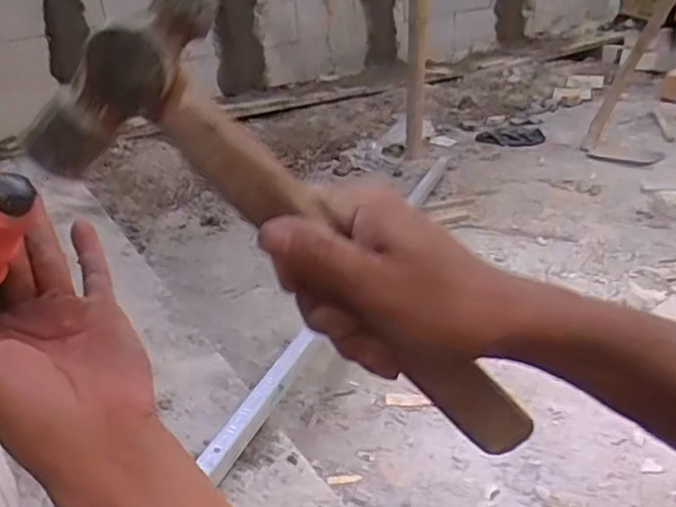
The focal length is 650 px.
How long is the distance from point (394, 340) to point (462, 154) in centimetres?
210.4

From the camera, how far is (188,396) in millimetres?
1154

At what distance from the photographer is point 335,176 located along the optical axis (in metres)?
2.331

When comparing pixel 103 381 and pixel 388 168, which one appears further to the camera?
pixel 388 168

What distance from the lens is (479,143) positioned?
2500 millimetres

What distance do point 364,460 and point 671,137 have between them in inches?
70.94

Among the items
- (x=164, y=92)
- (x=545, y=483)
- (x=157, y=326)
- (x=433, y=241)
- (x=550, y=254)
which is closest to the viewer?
(x=164, y=92)

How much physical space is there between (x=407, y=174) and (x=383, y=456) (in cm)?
130.5

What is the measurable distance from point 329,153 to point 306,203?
232.2cm

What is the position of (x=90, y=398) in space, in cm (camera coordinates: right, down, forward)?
(-11.7, 6.9, 30.4)

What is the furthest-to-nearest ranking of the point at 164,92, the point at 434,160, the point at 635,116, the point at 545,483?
the point at 635,116 → the point at 434,160 → the point at 545,483 → the point at 164,92

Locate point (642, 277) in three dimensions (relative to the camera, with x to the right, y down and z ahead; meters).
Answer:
(0.717, 0.056, 1.582)

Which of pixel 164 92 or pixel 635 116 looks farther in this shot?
pixel 635 116

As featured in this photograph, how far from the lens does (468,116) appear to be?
9.443 ft

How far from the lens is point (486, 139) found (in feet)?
8.338

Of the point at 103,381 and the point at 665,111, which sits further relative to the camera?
the point at 665,111

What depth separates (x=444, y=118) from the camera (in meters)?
2.826

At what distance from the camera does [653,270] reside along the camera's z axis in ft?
5.282

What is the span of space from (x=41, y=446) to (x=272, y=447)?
30.74 inches

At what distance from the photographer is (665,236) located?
173.4cm

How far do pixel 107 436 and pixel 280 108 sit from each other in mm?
2667

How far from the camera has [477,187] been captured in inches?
81.19

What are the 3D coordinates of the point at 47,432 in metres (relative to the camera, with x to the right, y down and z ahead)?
(-0.132, 0.081, 0.291)
